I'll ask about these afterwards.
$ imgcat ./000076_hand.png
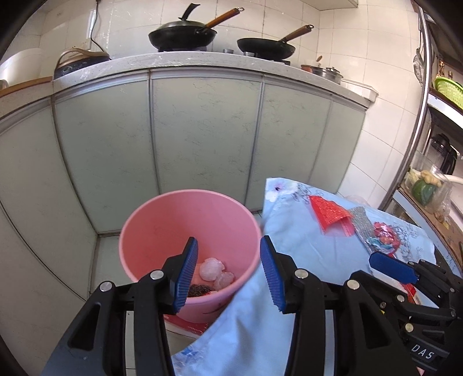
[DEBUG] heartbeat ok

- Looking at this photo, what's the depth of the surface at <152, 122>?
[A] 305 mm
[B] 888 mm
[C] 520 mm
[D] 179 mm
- C
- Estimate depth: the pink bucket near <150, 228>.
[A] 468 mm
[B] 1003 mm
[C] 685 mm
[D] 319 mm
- D
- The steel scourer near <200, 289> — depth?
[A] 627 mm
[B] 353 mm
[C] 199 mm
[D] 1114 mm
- B
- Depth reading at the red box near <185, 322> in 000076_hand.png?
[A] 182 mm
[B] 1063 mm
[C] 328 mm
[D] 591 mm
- C
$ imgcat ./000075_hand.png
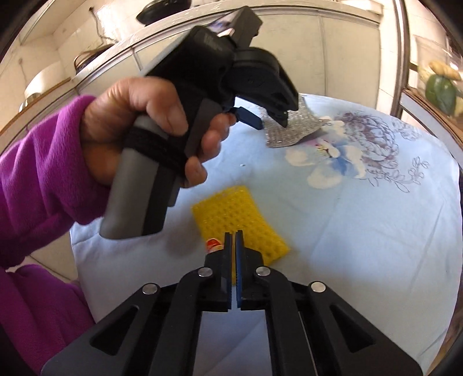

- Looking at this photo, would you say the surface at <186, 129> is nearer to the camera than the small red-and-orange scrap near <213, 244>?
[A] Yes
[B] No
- A
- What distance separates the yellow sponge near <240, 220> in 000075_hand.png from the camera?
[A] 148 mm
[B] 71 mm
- A
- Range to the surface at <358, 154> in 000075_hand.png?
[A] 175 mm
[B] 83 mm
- A
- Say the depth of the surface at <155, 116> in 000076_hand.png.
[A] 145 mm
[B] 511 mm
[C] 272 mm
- B
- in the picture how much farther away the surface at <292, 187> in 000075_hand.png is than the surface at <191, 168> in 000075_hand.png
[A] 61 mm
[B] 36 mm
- A
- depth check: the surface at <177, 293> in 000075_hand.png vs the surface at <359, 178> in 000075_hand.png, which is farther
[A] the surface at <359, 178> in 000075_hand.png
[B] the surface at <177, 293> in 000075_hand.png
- A
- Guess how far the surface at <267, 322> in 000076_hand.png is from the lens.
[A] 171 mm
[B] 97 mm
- A
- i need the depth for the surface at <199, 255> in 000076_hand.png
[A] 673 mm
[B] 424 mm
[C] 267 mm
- B
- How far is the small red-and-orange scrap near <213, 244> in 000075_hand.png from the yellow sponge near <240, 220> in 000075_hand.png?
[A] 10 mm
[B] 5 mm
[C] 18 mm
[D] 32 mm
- D
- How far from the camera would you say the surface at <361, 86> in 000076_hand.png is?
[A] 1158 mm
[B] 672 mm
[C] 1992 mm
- B
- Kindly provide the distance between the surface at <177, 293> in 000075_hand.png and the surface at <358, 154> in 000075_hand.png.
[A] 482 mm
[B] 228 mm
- B
